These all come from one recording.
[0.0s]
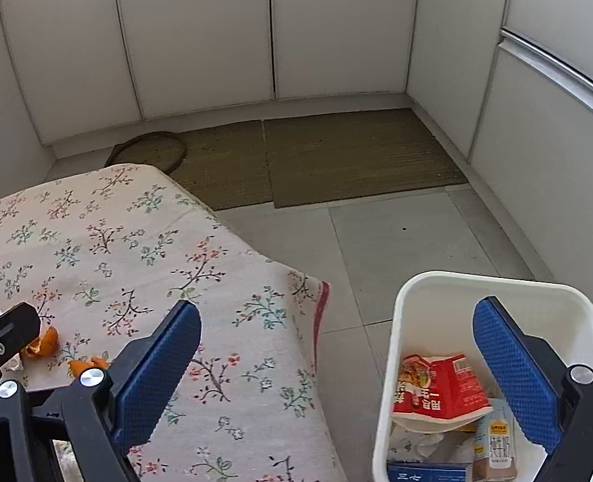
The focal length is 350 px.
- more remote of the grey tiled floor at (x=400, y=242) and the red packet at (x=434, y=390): grey tiled floor
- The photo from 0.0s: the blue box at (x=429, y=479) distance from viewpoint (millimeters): 317
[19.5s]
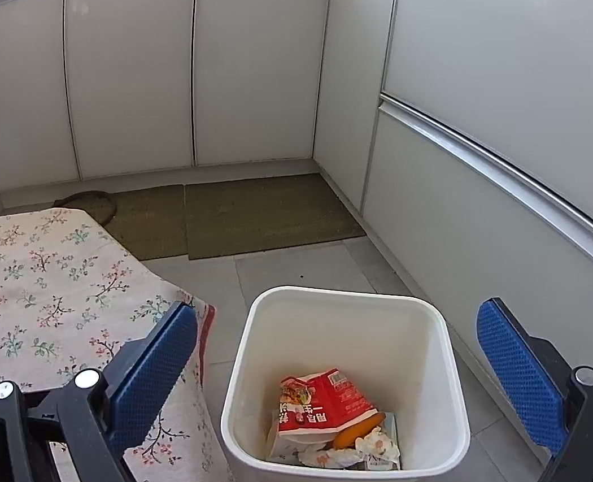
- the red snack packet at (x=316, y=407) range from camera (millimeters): 441
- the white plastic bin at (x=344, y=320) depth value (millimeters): 418
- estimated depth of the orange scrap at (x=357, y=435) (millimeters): 412
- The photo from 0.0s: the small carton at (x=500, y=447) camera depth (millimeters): 324
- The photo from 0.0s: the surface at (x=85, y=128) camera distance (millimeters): 887
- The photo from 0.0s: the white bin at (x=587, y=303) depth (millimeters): 258
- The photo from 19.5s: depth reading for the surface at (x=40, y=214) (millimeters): 488
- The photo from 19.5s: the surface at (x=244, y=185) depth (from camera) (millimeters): 1140
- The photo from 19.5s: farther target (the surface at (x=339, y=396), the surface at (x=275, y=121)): surface at (x=275, y=121)
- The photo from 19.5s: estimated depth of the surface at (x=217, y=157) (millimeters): 1073
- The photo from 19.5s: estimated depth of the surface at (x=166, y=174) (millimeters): 1068
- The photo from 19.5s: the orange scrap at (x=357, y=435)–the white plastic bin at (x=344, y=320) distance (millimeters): 167
